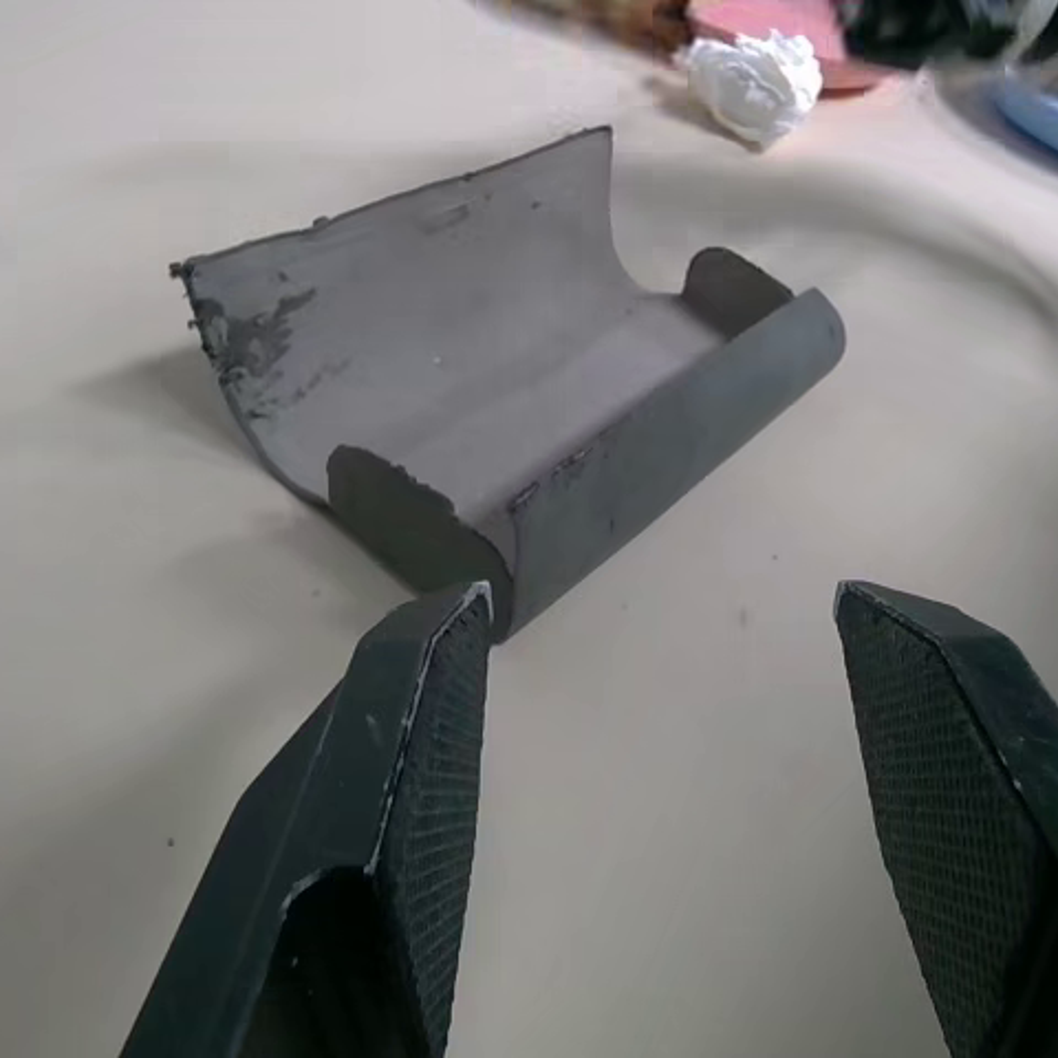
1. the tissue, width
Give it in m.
around 0.054 metres
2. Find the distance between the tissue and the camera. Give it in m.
around 0.396 metres
